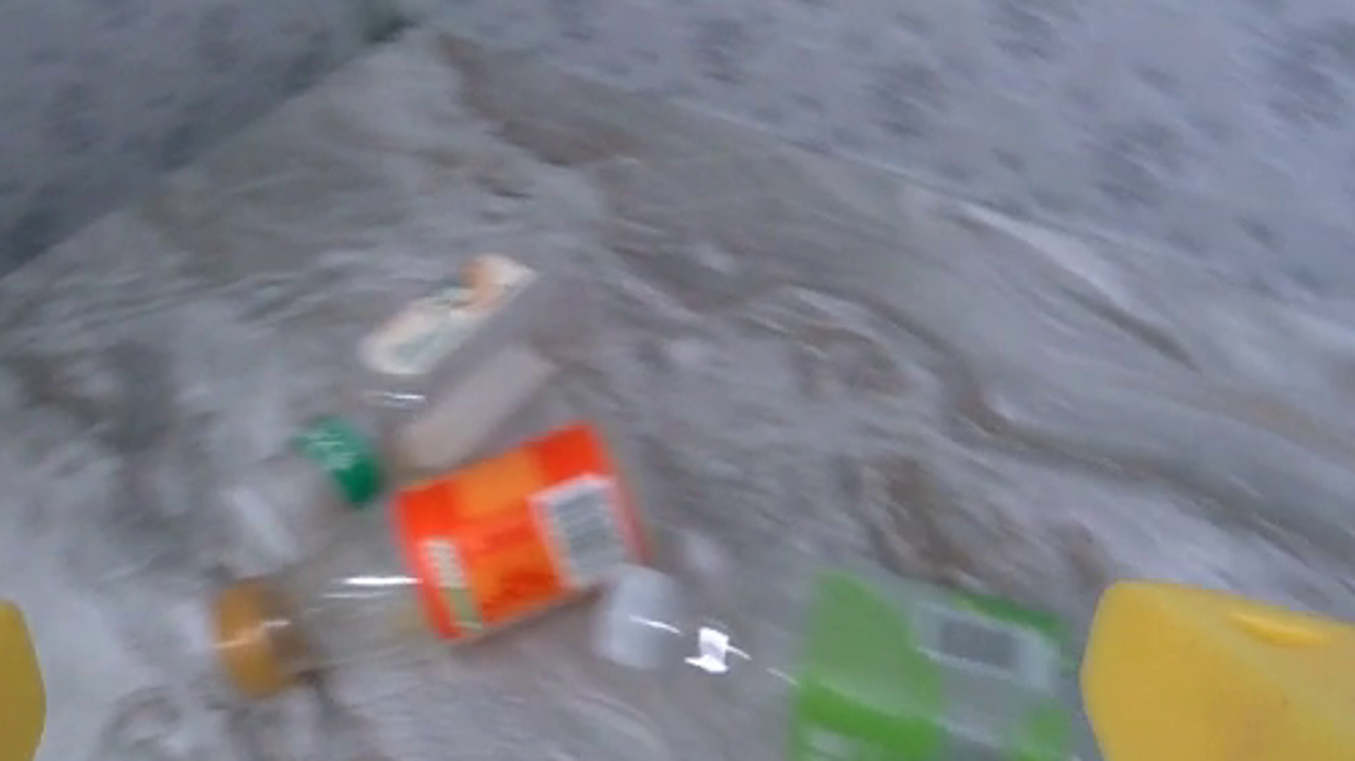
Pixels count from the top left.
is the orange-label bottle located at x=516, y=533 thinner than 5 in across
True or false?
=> True
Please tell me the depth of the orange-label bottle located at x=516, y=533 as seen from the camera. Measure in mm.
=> Roughly 360 mm.
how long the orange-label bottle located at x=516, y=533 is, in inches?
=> Roughly 3.1 in.
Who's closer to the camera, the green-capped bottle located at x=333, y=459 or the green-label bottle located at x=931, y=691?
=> The green-label bottle is nearer.
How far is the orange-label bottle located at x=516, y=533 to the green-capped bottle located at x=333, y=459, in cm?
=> Somewhere around 8.8 cm.
